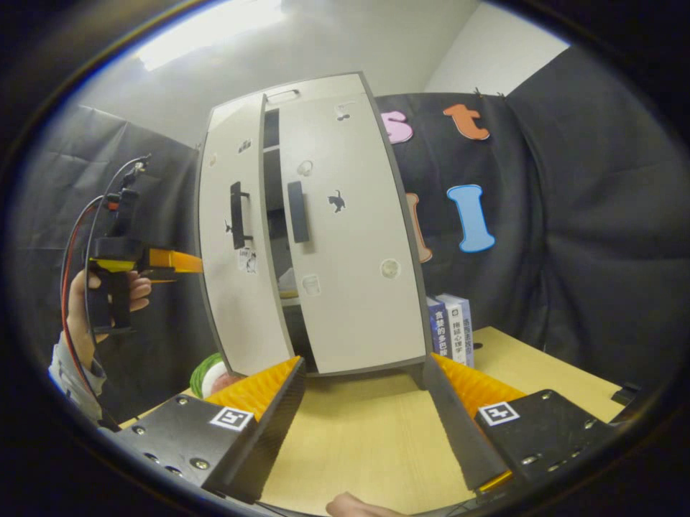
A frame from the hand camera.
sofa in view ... No.
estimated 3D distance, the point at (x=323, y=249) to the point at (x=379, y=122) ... 40 cm.
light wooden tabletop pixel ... (x=361, y=431)
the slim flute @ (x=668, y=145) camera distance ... Not found.
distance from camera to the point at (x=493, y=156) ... 80 cm.
